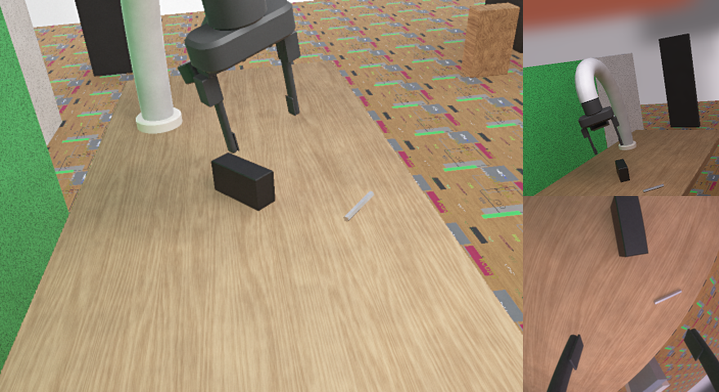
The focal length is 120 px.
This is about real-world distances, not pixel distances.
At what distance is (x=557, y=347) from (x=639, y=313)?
0.221 meters

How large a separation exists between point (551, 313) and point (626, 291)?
0.537 feet

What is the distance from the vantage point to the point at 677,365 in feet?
5.027

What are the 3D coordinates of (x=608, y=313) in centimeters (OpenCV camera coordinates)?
(-2.6, 4.0, 23.6)

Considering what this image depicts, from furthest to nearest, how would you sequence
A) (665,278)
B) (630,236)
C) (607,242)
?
(665,278) > (607,242) > (630,236)

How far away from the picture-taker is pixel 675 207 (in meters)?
0.185

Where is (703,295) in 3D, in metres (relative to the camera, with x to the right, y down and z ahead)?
(0.959, 0.021, 1.111)

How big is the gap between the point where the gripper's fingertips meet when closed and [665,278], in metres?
0.189

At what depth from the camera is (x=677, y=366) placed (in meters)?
1.550

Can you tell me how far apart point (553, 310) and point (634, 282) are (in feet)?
0.578

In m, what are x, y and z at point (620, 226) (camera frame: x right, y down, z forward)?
(-0.001, -0.091, 0.139)

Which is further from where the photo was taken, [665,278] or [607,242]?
[665,278]

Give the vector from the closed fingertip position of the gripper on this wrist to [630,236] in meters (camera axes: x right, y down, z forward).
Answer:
(0.002, -0.114, 0.064)

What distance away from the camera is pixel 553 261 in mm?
180

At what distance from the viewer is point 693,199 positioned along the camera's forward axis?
0.592 ft

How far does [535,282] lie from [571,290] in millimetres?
77

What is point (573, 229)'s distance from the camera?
169 mm

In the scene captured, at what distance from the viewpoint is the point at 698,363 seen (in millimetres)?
1812

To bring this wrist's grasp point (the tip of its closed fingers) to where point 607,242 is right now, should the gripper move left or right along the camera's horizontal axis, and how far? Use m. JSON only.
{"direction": "left", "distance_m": 0.035}

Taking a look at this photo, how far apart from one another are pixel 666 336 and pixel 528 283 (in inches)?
14.31

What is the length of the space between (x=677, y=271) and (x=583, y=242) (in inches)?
8.03

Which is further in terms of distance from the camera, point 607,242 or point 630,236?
point 607,242

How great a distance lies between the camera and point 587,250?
0.615 feet

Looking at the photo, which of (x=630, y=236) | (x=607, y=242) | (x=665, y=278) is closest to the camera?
(x=630, y=236)

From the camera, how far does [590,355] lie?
0.267 m
